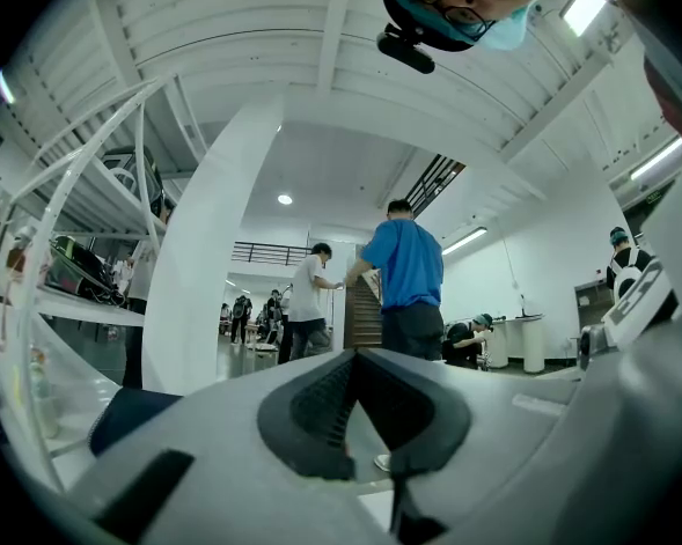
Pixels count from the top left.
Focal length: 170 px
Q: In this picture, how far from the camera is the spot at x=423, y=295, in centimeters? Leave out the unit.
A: 78.7
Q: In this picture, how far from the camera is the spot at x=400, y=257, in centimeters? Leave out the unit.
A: 83.1
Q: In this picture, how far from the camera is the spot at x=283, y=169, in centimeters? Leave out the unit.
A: 479.9
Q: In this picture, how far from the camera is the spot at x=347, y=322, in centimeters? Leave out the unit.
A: 236.2
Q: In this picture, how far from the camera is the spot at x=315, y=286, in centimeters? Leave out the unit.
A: 171.3
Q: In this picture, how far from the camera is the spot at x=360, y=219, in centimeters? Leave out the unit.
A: 711.6
